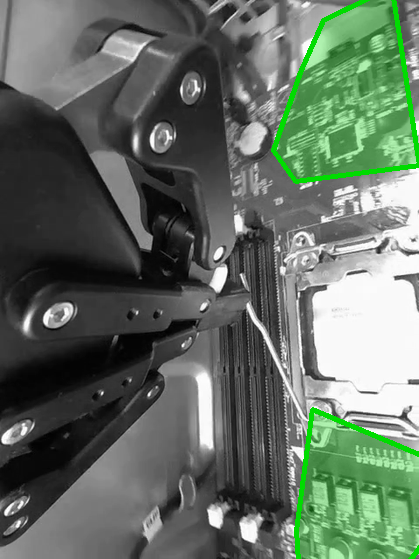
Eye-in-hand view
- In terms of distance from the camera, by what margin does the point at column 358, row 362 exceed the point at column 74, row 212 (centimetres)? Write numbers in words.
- Eight centimetres.
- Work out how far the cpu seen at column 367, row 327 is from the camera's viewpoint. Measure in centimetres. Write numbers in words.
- Fifteen centimetres.
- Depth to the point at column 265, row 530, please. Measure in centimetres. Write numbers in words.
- Fifteen centimetres.
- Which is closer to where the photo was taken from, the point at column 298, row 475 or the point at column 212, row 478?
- The point at column 298, row 475.
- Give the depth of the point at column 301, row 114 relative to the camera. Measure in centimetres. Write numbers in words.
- Nineteen centimetres.
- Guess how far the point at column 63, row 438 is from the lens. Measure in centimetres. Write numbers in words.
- Nine centimetres.
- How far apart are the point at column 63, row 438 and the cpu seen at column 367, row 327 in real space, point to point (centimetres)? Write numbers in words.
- Twelve centimetres.
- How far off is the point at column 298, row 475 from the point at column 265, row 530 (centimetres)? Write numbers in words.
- Three centimetres.
